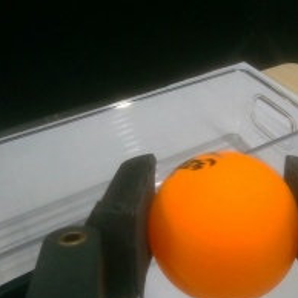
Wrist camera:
How far does the glossy orange ball at pixel (225, 228) lie from the point of view of this shot? (Unit: m)
0.067
The spot at pixel (100, 43) vs the spot at pixel (206, 105): is the first one nearer the camera? Write 1 for yes and 0 for no.
0
From where this photo was taken, how far away is the spot at pixel (137, 71)? (Unit: m)
1.197
Depth of the spot at pixel (19, 187) minus depth of the spot at pixel (232, 232)? (Unit: m)
0.199
Between the spot at pixel (172, 97) and the spot at pixel (186, 37), which is further from where the shot was taken?
spot at pixel (186, 37)
